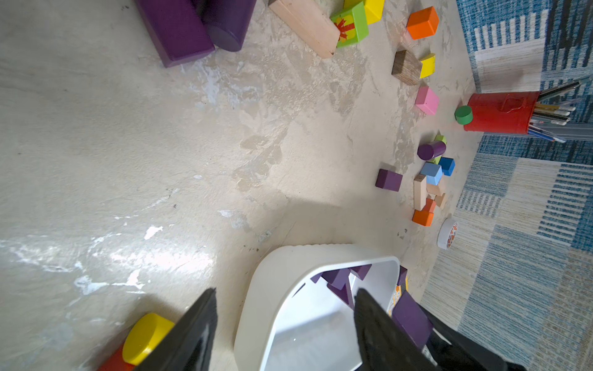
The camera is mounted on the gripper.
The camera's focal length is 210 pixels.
**If a level laser beam moves upward across the image from its bottom, which of the purple cube seen at (388, 178) or the purple bar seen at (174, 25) does it cross first?**
The purple cube

**Would the centre of the photo get closer to the purple bar if the purple bar were nudged slightly leftward?**
No

**If a depth map placed the purple cube seen at (388, 178) at the distance where the purple bar really is, would the mapped distance for the purple cube seen at (388, 178) be too low or too high?**
Too low

**Looking at the front of a transparency of this image, is the cylinder seen at (227, 14) on the left or right of the purple cube seen at (388, 178)?**
Left

**By the rule that equal-sized things look smaller with distance, which of two equal-sized objects at these positions would seem smallest, the purple bar or the purple cube seen at (388, 178)?**
The purple cube

**If you faced the camera, which of your ears, right or left, would be farther from the purple cube seen at (388, 178)?**
Right

